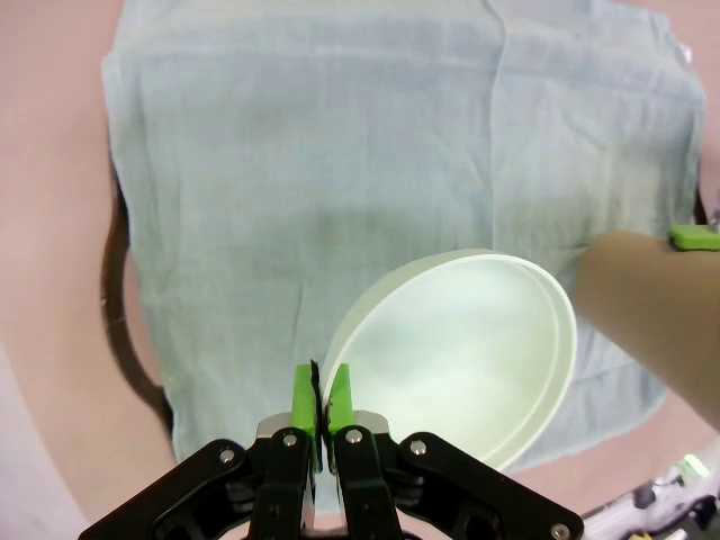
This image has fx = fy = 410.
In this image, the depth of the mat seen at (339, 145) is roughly 19.6 cm.
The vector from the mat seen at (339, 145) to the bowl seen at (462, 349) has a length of 11.5 cm.
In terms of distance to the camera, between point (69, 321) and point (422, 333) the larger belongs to point (69, 321).
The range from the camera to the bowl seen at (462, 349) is 18.1 cm.
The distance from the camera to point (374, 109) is 19.2 cm.
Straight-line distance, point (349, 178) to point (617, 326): 16.9 cm.
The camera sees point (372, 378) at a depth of 17.5 cm.
